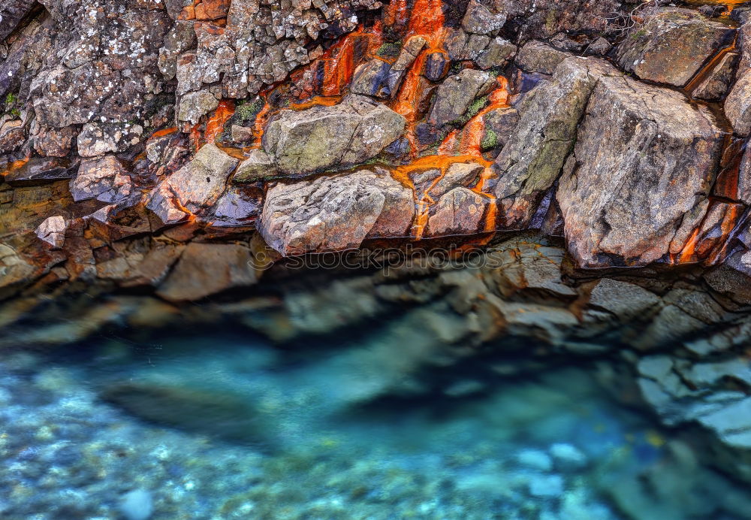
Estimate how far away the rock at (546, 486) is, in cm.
435.9
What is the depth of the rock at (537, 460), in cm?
458.2
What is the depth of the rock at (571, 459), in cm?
460.9
